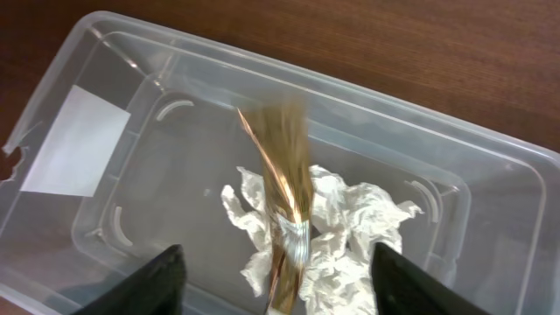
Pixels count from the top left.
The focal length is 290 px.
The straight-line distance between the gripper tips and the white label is 20.6 centimeters.
